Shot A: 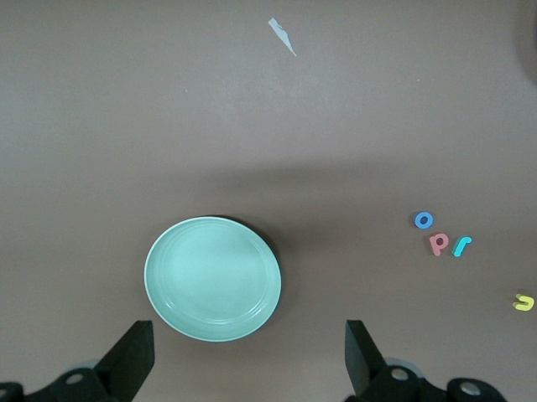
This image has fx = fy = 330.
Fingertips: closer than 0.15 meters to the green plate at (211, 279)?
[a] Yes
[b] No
b

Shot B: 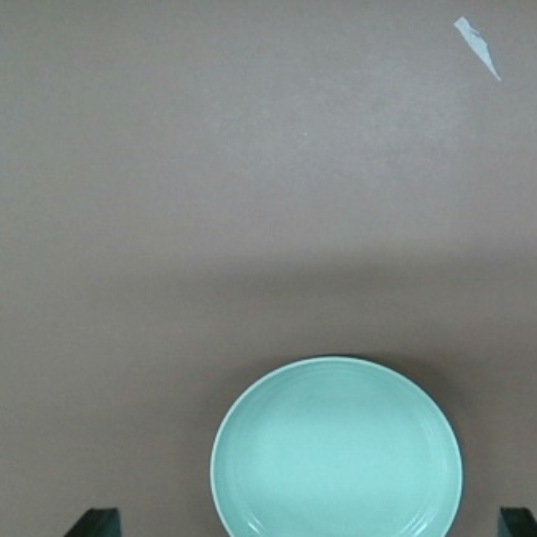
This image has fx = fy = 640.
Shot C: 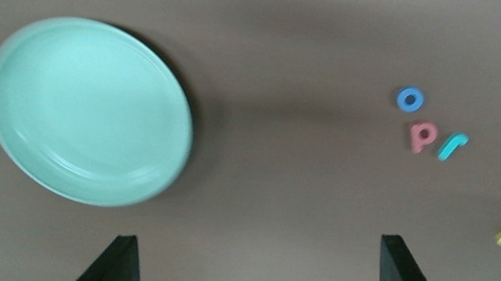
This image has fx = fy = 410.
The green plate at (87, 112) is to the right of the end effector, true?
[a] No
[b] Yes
a

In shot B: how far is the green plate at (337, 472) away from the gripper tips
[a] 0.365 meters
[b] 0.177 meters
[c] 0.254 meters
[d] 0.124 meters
a

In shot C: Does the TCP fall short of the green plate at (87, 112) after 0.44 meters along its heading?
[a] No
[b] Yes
a

